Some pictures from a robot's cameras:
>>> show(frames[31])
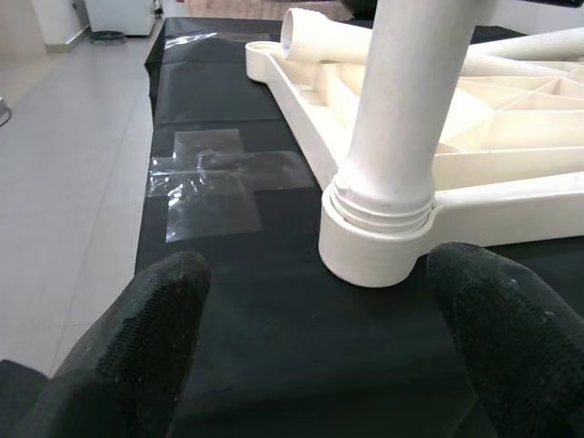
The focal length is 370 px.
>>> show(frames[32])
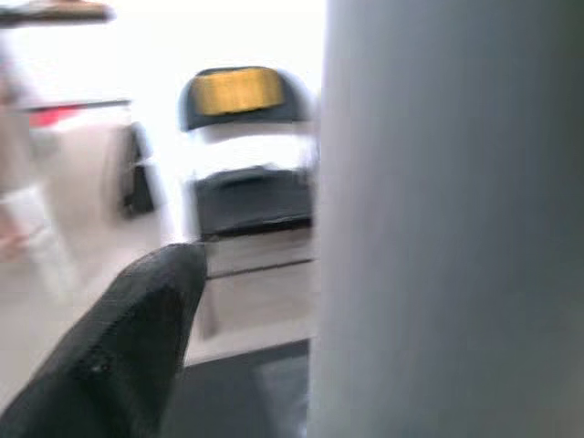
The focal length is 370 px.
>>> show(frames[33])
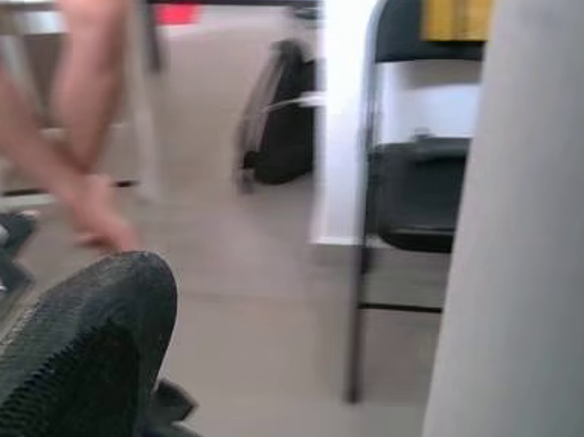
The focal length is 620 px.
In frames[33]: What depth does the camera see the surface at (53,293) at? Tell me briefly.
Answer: The surface at (53,293) is at a depth of 7.7 cm.
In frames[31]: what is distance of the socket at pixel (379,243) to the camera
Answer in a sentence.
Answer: The range from the camera to the socket at pixel (379,243) is 18.8 cm.
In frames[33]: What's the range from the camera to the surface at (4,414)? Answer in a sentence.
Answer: As far as I can tell, the surface at (4,414) is 5.9 cm from the camera.
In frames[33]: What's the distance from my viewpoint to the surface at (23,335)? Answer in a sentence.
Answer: The camera sees the surface at (23,335) at a depth of 6.7 cm.
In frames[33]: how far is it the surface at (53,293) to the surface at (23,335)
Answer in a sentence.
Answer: As the crow flies, the surface at (53,293) to the surface at (23,335) is 1.1 cm.
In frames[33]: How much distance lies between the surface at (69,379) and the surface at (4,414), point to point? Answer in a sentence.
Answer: As the crow flies, the surface at (69,379) to the surface at (4,414) is 0.9 cm.
